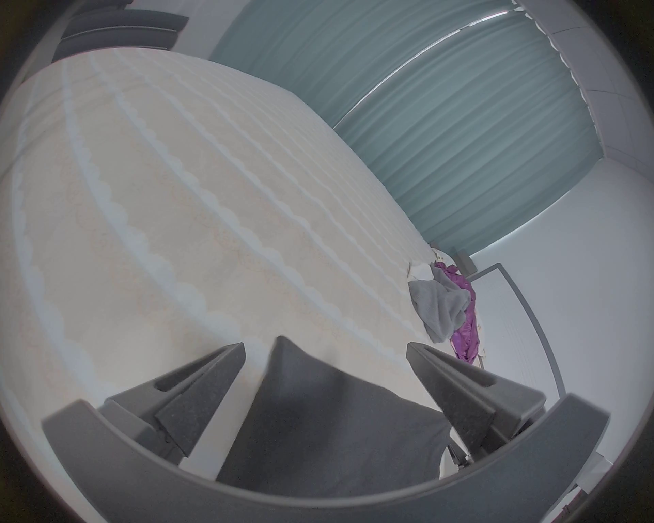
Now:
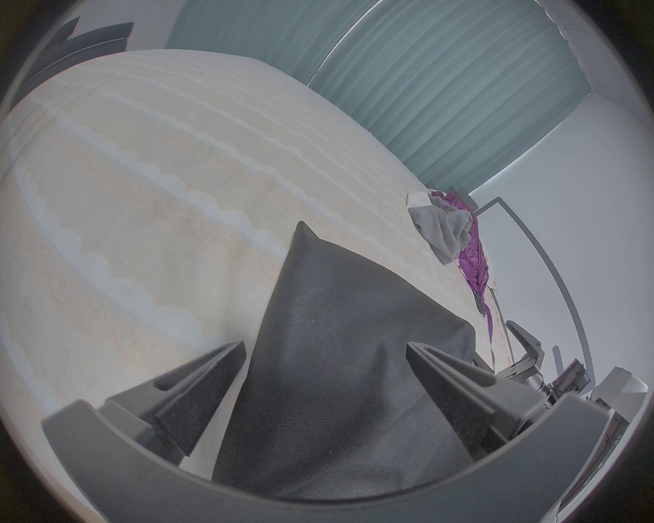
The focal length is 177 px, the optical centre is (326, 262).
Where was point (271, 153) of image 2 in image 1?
[276, 226]
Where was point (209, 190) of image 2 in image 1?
[198, 282]
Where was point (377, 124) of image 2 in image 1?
[392, 177]
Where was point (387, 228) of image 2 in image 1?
[383, 314]
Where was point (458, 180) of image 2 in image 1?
[462, 242]
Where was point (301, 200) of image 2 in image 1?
[298, 293]
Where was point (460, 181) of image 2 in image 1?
[463, 242]
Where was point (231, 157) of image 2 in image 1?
[231, 232]
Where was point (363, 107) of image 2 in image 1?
[382, 158]
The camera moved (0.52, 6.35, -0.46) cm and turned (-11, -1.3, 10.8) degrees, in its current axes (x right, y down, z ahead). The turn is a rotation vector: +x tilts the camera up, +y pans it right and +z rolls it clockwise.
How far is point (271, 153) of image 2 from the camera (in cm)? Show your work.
Match in image 1: (276, 226)
Lens distortion: too large to triangulate
Estimated depth ≈ 18.1 cm
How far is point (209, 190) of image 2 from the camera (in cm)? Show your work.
Match in image 1: (198, 282)
Lens distortion: too large to triangulate
Estimated depth ≈ 11.3 cm
